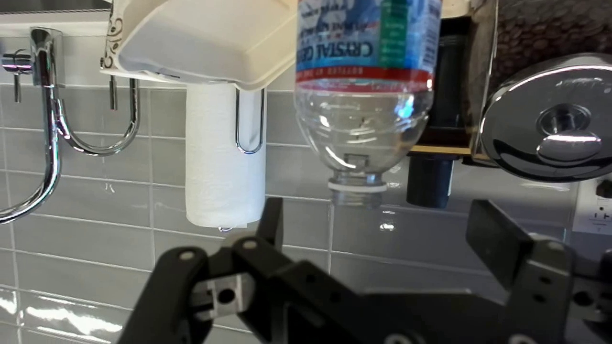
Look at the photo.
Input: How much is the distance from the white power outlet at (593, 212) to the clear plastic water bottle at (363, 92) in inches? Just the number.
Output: 24.2
